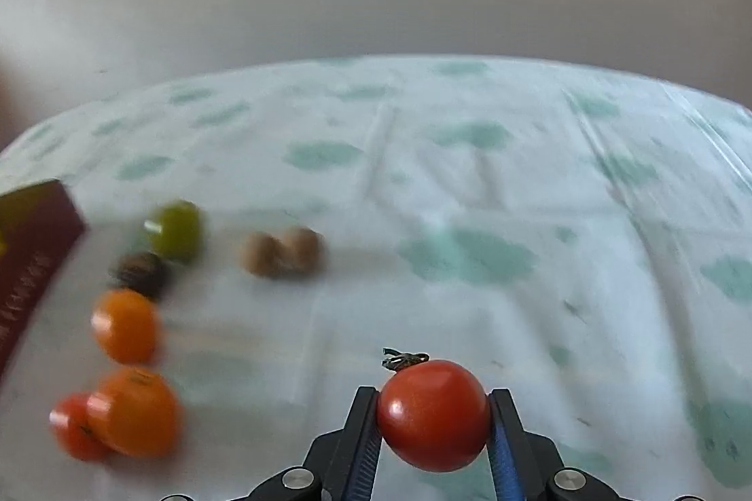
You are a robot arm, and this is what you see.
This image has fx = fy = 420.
Horizontal direction for moving the red tomato located at (431, 408) to the green fruit located at (174, 227)? (left/right) -> left
which way does the orange fruit located at (132, 408) need to move to get to the red tomato located at (431, 408)? left or right? -> right
In image coordinates, must the green fruit located at (174, 227) move up or down to reach the orange fruit located at (132, 408)? -> down
Relative to the photo, should the green fruit located at (174, 227) be pushed down or up so it arrives at the red tomato located at (431, 408)? -> down
Would the gripper, opening to 0.5 inches, be too small for the red tomato located at (431, 408)? (Y/N) -> Y
To end up at the red tomato located at (431, 408), does the green fruit located at (174, 227) have to move farther from the camera or closer to it? -> closer
Seen from the camera, does the green fruit located at (174, 227) have to move closer or farther to get over to the orange fruit located at (132, 408)? -> closer
